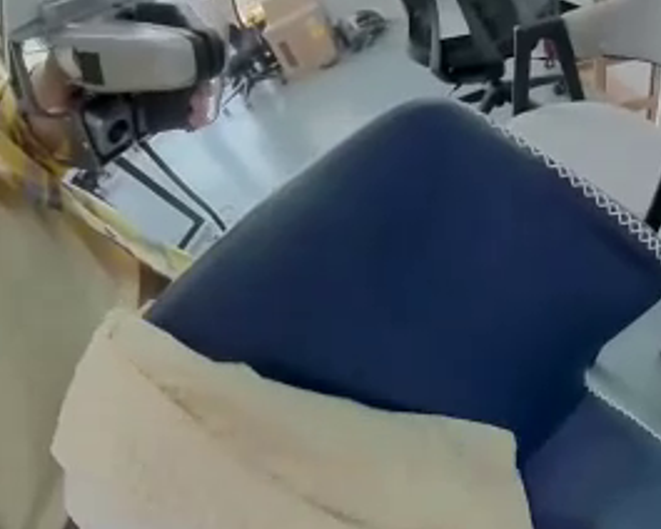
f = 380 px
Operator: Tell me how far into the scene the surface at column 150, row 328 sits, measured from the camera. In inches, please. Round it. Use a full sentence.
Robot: The distance between the lens and the surface at column 150, row 328 is 8 in.
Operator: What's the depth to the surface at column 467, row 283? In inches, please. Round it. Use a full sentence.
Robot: The range from the camera to the surface at column 467, row 283 is 9 in.
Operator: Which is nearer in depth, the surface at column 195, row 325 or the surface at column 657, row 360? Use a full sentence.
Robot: Of the two, the surface at column 195, row 325 and the surface at column 657, row 360, the one nearest the camera is the surface at column 195, row 325.
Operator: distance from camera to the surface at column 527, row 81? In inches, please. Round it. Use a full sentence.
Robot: The depth of the surface at column 527, row 81 is 31 in.
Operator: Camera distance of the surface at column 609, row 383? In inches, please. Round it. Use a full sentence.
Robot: The z-distance from the camera to the surface at column 609, row 383 is 27 in.
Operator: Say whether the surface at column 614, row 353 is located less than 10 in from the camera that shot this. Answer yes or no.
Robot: No
